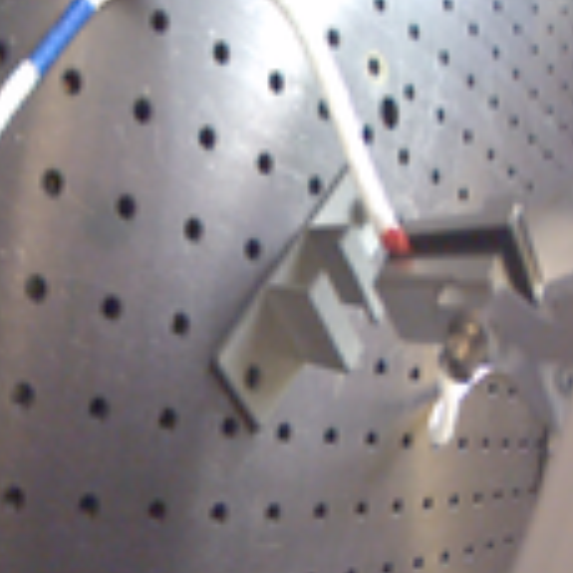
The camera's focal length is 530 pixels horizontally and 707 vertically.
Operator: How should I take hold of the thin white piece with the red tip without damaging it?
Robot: Grip it gently along its white length, and avoid bending it sharply or squeezing the red end.
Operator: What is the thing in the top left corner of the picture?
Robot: A thin blue and white rod or cable
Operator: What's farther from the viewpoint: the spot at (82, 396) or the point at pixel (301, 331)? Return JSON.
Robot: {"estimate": "point at pixel (301, 331)"}
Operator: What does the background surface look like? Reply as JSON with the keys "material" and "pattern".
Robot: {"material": "grey metal", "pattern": "regular grid of round holes"}
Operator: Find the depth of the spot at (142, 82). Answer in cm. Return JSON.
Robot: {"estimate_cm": 16.1}
